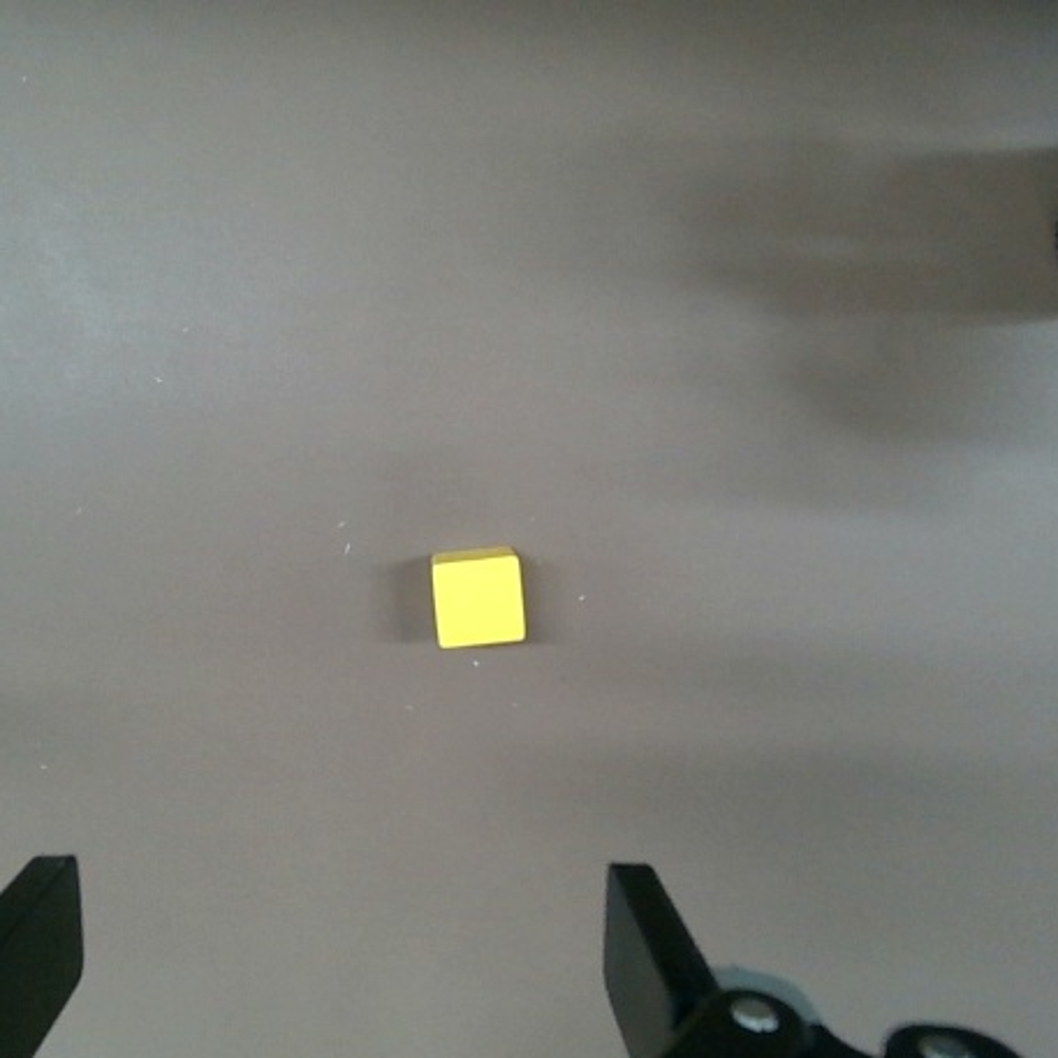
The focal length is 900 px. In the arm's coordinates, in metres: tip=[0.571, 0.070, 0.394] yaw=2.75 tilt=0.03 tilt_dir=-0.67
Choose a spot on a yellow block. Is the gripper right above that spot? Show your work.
Yellow block: at (475, 584)
Going straight down, the gripper lands at: (408, 586)
Error right in the image ≈ 0.039 m
Error up in the image ≈ 0.007 m
Image right, in the arm's axes = (cos(yaw), sin(yaw)) = (cos(2.75), sin(2.75)) = (-0.924, 0.382)
Image up, in the arm's axes = (-sin(yaw), cos(yaw)) = (-0.382, -0.924)
Move = error right * image right + error up * image up = 0.039 * (-0.924, 0.382) + 0.007 * (-0.382, -0.924) = (-0.039, 0.008) m
New position = tip + move = (0.571, 0.070) + (-0.039, 0.008) = (0.532, 0.078) m
Length of the move = sqrt((-0.039)^2 + 0.008^2) = 0.040 m
Lined up (within 0.02 m)? 0.040 >= 0.02, so no
